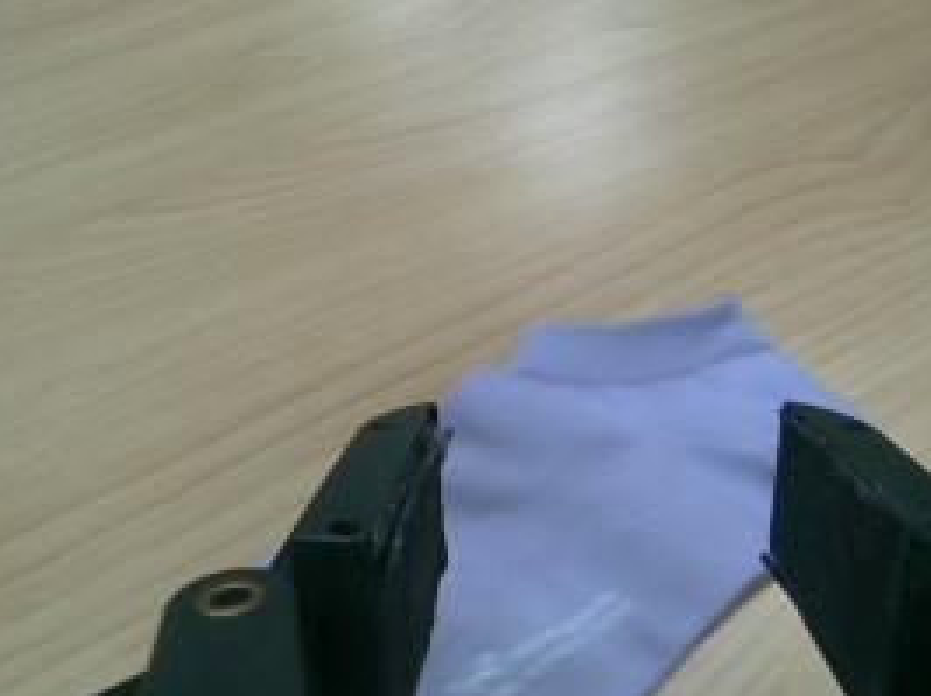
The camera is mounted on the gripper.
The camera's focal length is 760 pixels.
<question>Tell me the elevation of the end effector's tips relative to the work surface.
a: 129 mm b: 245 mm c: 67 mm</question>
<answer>c</answer>
